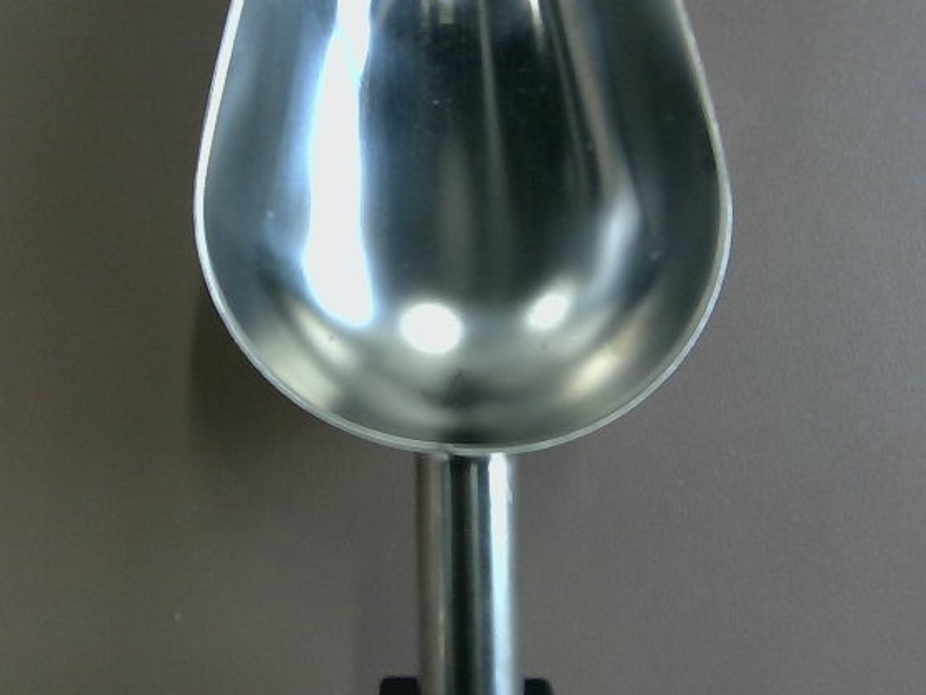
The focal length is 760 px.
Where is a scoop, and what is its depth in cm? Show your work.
Pixel: (465, 202)
Edges: (217, 306), (711, 306)
Apparent span = 711 − 217 = 494 px
Physical span ≈ 9.2 cm
Distance from the camera = focal length × physical span / apparent span = 760 × 9.2 / 494 = 14.2 cm
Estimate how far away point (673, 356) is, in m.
0.14
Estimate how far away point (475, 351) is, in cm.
13.6
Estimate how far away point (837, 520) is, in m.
0.18
